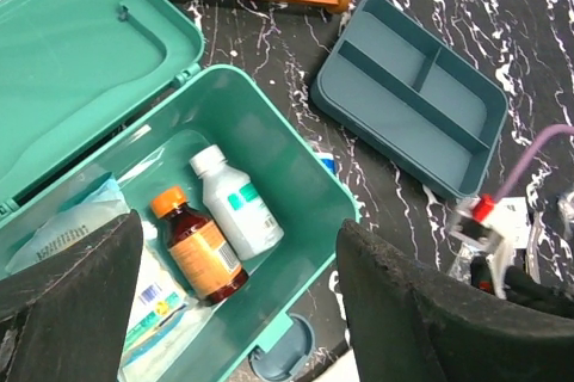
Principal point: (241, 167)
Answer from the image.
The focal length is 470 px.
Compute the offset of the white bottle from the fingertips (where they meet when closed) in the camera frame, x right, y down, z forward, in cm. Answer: -0.5, 0.9, 24.1
